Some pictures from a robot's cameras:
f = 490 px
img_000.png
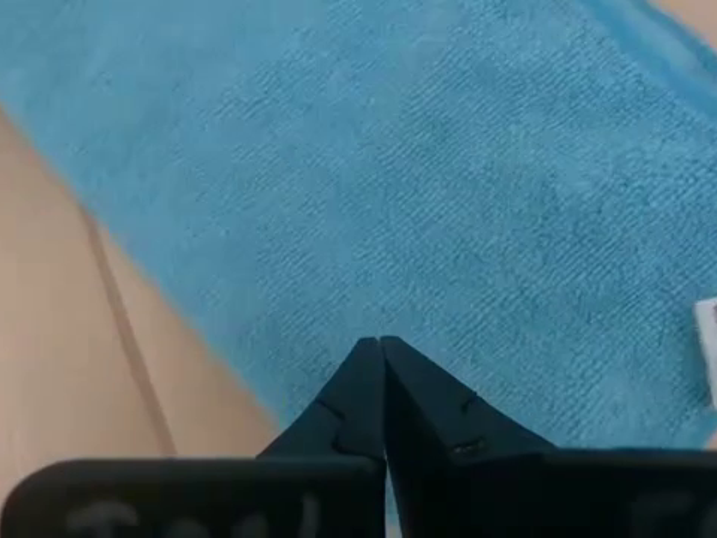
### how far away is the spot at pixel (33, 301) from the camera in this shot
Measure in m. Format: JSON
{"value_m": 0.125}

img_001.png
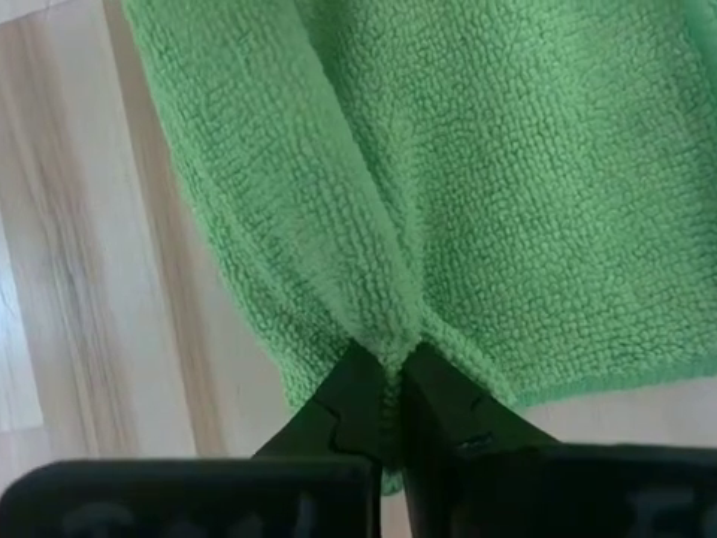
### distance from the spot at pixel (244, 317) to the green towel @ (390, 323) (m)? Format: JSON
{"value_m": 0.035}

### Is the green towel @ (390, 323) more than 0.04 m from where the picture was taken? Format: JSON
{"value": true}

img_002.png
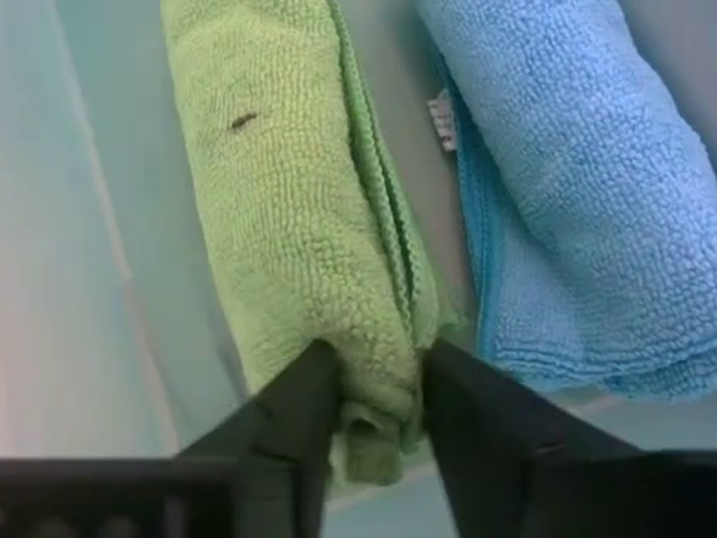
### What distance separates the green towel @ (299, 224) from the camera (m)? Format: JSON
{"value_m": 0.114}

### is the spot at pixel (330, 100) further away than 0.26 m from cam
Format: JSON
{"value": false}

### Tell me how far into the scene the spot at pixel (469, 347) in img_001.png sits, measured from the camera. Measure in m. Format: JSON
{"value_m": 0.110}

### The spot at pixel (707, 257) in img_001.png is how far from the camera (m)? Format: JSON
{"value_m": 0.112}

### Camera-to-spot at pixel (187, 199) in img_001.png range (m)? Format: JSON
{"value_m": 0.116}

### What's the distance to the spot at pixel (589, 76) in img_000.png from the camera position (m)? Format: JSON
{"value_m": 0.131}

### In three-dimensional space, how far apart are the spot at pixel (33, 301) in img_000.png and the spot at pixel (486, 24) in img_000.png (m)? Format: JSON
{"value_m": 0.144}

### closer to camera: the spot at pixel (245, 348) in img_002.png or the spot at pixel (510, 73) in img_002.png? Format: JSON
{"value": "spot at pixel (245, 348) in img_002.png"}

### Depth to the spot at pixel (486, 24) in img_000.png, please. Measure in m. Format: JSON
{"value_m": 0.133}

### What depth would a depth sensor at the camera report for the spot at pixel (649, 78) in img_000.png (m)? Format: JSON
{"value_m": 0.131}

